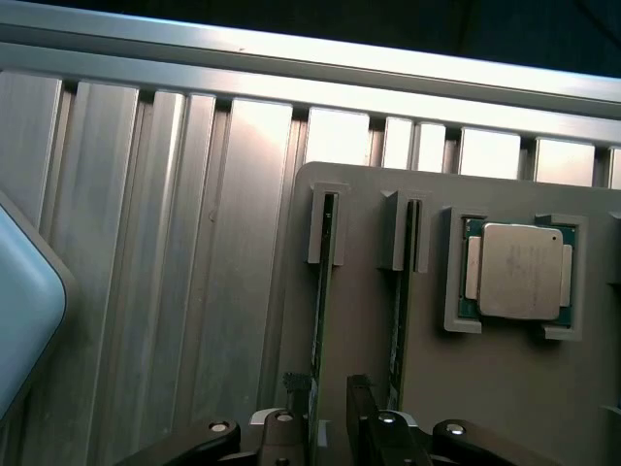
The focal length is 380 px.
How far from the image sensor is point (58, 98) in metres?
0.20

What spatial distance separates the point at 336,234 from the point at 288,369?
0.235 feet

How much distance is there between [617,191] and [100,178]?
0.27 m

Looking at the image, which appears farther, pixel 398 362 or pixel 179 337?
pixel 179 337

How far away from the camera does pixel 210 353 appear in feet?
0.63

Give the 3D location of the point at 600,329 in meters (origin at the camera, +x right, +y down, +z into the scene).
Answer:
(0.144, 0.046, 0.187)

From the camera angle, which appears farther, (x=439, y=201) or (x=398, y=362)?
(x=439, y=201)

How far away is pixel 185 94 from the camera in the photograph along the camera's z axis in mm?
200

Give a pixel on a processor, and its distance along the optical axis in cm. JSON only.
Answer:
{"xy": [519, 269], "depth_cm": 17.3}

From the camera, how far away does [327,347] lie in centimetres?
18.3

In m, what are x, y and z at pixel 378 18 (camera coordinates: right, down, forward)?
(0.200, -0.631, 1.095)

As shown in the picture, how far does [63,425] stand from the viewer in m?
0.19

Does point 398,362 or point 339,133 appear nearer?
point 398,362

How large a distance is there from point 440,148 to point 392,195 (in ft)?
0.15

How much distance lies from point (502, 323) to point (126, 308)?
187 millimetres

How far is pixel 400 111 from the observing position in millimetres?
200

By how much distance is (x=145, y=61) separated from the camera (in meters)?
0.20

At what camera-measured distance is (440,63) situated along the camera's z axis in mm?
201
